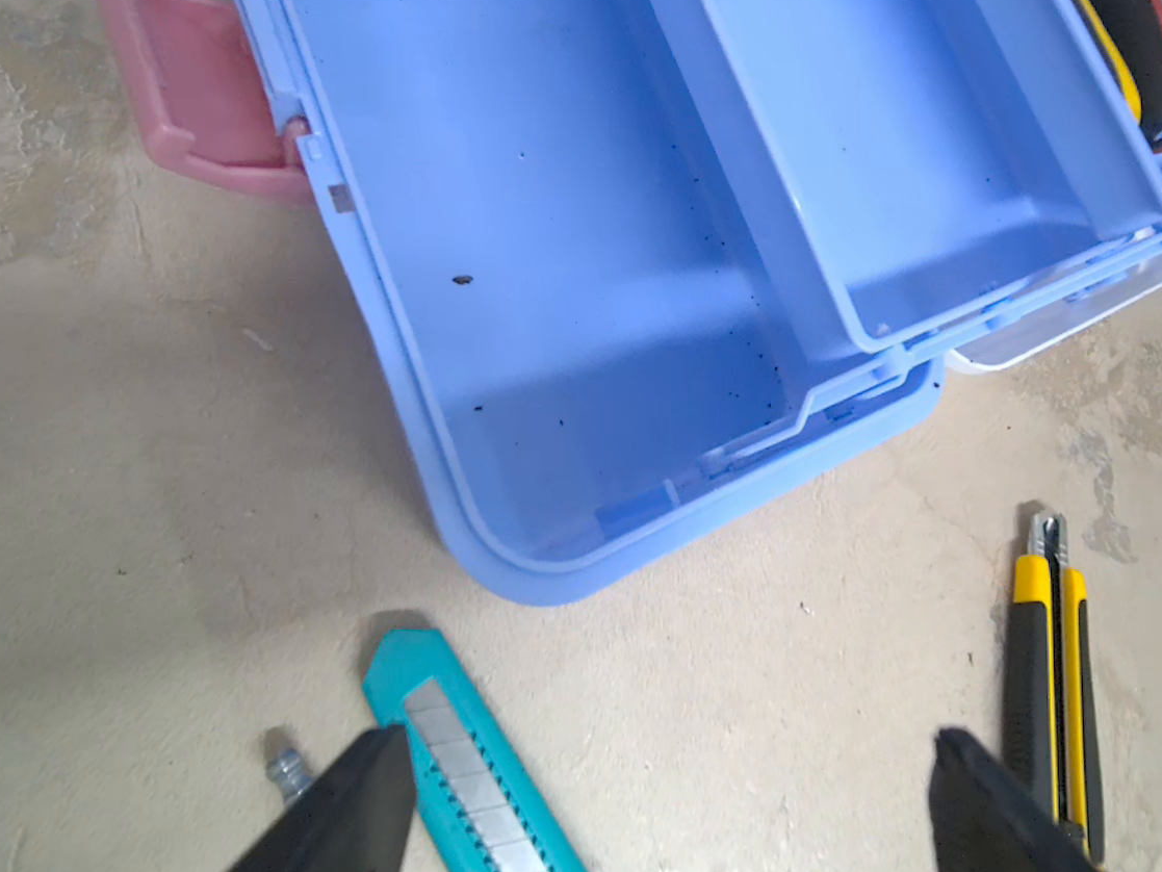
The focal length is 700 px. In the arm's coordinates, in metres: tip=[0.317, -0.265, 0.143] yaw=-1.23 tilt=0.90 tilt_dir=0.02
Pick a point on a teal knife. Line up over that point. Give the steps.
Teal knife: pixel (484, 806)
Going straight down, the gripper lands at: (498, 720)
Error right in the picture ≈ -0.002 m
Error up in the picture ≈ -0.021 m
Picture right, in the arm's axes = (cos(yaw), sin(yaw)) = (cos(-1.23), sin(-1.23)) = (0.334, -0.942)
Picture up, in the arm's axes = (-sin(yaw), cos(yaw)) = (0.942, 0.334)
Move = error right × picture right + error up × picture up = -0.002 × (0.334, -0.942) + (-0.021) × (0.942, 0.334) = (-0.020, -0.005) m
Target = tip + move = (0.317, -0.265) + (-0.020, -0.005) = (0.297, -0.270) m
Distance to move = √((-0.020)² + (-0.005)²) = 0.021 m
Lined up already (within 0.02 m)? 0.021 ≥ 0.02, so no
